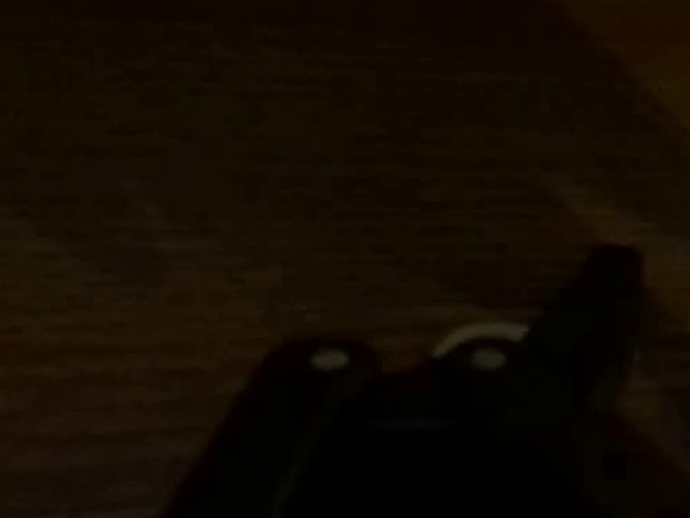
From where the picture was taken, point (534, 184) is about 184 mm away.
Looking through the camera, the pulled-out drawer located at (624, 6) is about 210 mm away.
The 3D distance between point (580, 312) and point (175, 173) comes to 88 mm.
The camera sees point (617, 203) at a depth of 180 mm.
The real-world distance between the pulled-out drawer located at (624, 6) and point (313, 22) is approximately 68 mm.
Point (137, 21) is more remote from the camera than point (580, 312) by 84 mm.
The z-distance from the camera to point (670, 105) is 193 mm.
